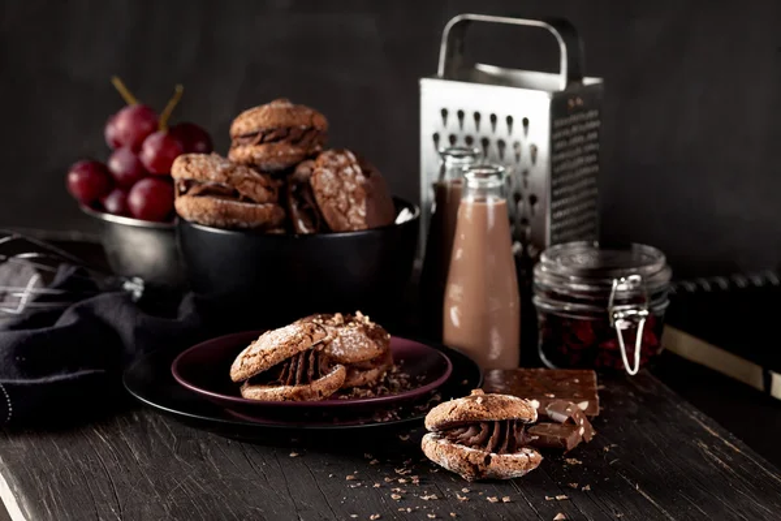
From one end to the other, the glass bottle of chocolate milk @ x=482, y=274 is roughly 14 centimeters.
In camera coordinates, the black ceramic bowl @ x=300, y=271 has a depth of 126 centimeters.
Measured from the camera, the stainless steel box grater @ x=520, y=132 is 134 centimeters away.
